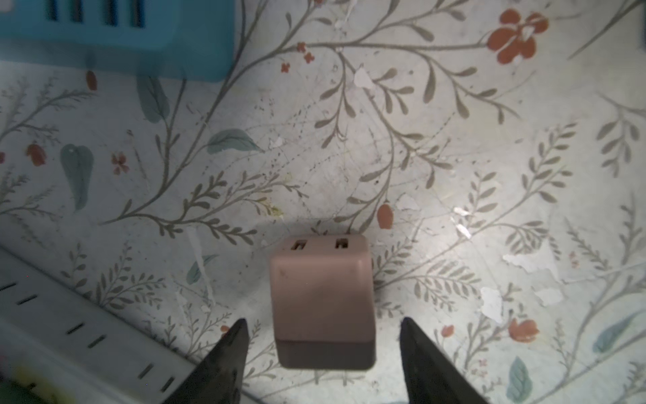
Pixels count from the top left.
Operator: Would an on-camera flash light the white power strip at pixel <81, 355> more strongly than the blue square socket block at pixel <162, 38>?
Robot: No.
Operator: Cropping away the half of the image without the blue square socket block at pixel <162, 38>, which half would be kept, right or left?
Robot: Left.
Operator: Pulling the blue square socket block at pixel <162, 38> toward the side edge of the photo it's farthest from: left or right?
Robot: Right.
